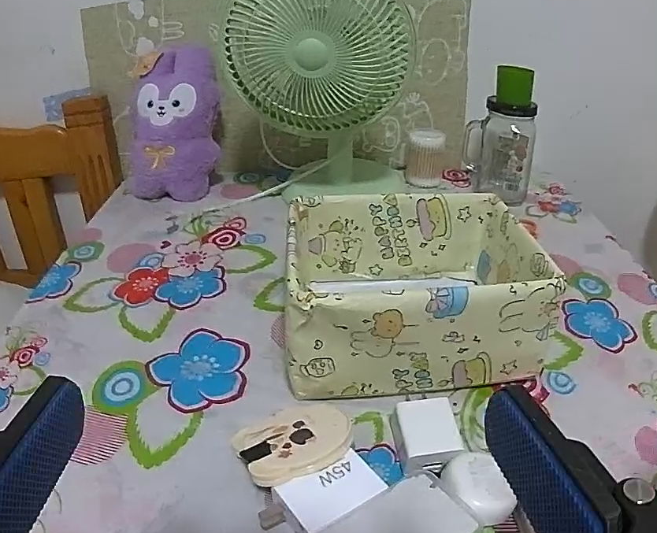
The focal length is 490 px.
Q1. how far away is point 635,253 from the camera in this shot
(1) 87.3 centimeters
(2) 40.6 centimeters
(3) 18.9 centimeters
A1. (1)

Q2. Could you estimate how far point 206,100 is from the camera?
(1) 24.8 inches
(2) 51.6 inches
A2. (1)

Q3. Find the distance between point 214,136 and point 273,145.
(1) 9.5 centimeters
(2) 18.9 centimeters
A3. (1)

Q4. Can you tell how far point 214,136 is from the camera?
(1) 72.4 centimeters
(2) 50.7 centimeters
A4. (1)

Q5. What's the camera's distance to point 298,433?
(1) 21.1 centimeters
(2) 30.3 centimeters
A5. (2)

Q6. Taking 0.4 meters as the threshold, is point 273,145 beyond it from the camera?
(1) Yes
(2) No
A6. (1)

